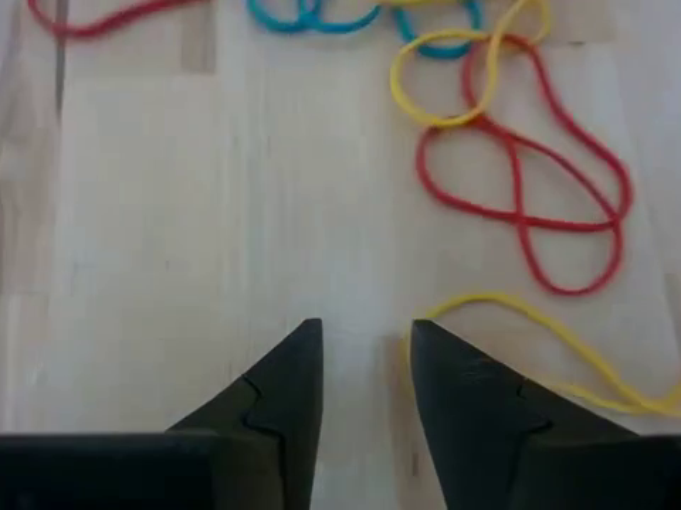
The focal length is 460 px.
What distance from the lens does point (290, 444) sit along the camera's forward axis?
0.06 metres

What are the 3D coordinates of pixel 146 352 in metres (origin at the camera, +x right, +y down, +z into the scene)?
(-0.050, 0.025, 0.116)

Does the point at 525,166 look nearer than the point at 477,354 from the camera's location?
No

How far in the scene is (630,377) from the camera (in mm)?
131

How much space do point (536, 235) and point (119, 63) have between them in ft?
0.43

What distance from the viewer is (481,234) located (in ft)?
0.44

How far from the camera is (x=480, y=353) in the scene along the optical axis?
8.6cm

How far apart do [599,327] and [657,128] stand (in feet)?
0.23

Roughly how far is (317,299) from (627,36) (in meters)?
0.14

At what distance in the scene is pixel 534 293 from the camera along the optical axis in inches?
5.23

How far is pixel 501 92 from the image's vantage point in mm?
146

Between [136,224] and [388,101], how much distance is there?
0.267 feet

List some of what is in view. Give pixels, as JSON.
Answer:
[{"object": "yellow band", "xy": [583, 350]}]

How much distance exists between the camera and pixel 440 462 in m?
0.09

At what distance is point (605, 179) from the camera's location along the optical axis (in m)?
0.14

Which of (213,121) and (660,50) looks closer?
(213,121)

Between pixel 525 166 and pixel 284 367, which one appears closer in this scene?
pixel 284 367

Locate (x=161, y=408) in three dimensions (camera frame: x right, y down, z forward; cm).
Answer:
(-4.5, 3.9, 11.3)
